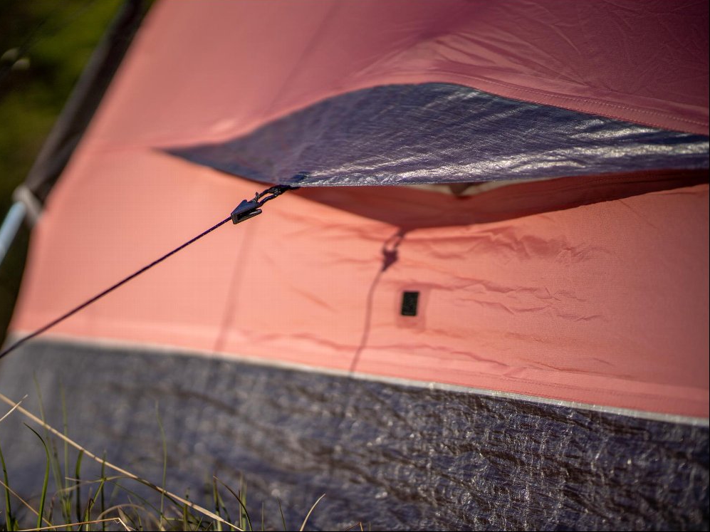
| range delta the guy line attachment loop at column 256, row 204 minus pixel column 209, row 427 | -0.312m. |
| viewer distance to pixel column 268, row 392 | 1.244m. |
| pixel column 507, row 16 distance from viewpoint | 1.048m. |
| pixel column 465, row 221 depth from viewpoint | 1.116m. |
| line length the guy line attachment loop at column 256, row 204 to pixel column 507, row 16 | 0.372m. |
